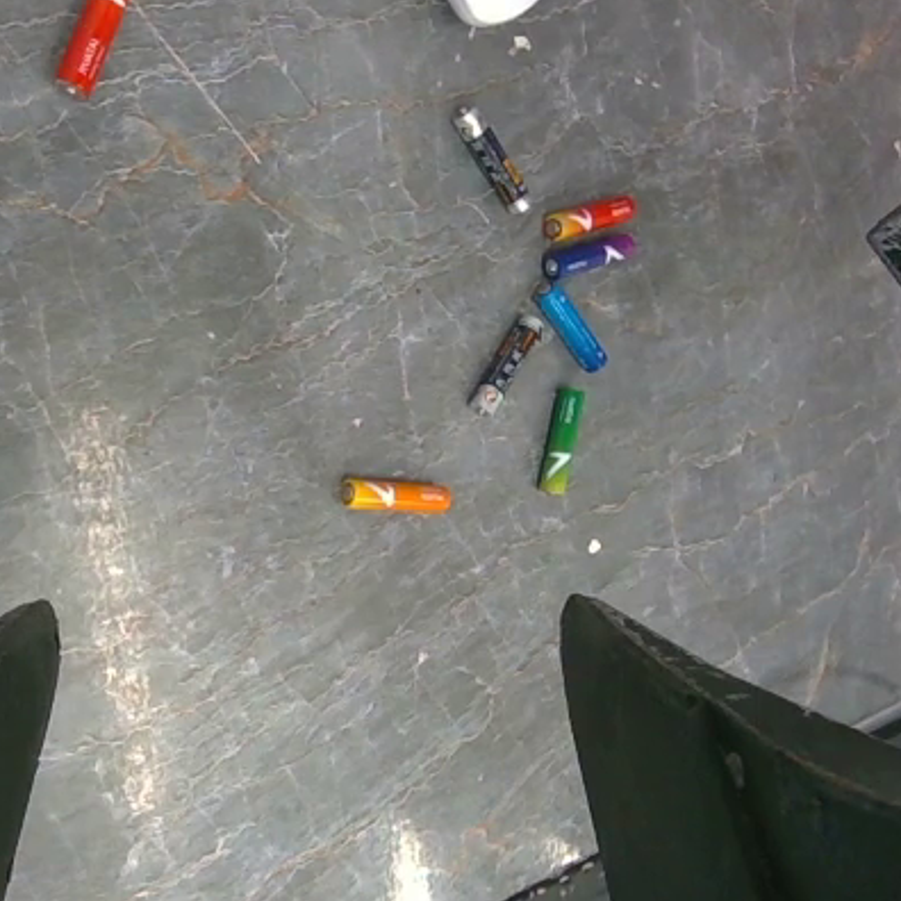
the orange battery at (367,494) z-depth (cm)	31.2
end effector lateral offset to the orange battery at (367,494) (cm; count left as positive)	-2.0
